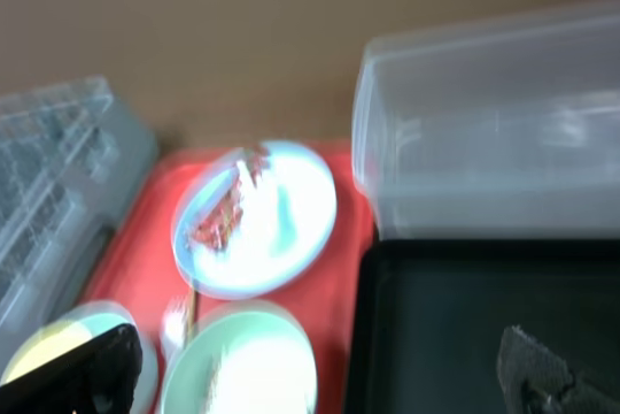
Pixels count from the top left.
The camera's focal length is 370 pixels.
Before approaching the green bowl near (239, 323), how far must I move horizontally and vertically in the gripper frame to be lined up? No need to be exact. Left by 7cm and down by 15cm
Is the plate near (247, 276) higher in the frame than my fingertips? Yes
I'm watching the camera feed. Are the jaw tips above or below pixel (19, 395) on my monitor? Above
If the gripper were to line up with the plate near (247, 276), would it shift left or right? Left
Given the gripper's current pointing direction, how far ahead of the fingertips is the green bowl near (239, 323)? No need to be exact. 17cm
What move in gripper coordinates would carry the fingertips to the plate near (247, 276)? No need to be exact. Left by 7cm, down by 15cm and forward by 24cm
